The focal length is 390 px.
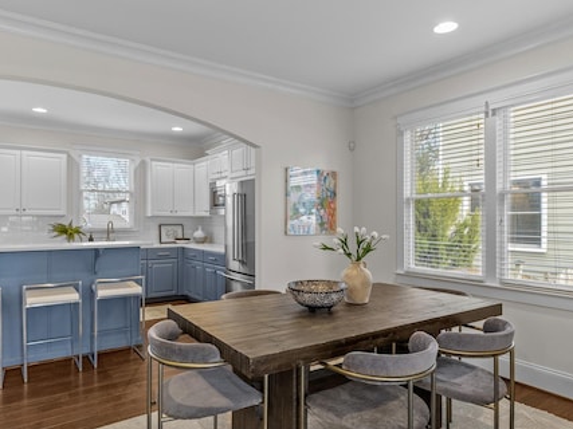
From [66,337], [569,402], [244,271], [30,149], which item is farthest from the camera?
[30,149]

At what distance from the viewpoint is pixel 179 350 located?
1.68m

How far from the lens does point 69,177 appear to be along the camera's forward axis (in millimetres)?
5945

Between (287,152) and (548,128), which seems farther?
(287,152)

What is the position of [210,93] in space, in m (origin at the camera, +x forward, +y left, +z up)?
(3.73, 0.73, 1.15)

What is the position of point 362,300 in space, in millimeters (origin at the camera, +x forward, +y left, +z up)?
(2486, -474, -543)

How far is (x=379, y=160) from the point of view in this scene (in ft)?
14.8

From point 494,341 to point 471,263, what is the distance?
189cm

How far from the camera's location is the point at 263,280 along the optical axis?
413 cm

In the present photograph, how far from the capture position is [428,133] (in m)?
4.07

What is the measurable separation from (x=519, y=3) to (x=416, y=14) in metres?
0.66

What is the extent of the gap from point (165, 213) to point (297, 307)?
479 centimetres

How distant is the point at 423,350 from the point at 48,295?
10.4ft

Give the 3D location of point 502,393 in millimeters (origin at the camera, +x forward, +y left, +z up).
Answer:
(1967, -1052, -878)

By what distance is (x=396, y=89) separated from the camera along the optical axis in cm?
427

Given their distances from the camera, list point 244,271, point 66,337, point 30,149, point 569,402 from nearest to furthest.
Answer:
point 569,402 → point 66,337 → point 244,271 → point 30,149

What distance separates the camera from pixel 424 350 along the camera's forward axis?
5.67ft

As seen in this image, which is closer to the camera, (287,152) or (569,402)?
(569,402)

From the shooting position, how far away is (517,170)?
3.39 m

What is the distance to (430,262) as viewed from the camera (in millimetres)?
4043

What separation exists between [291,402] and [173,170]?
549 centimetres

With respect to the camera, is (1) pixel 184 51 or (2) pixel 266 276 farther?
(2) pixel 266 276

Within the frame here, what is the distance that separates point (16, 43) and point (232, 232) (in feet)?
9.76
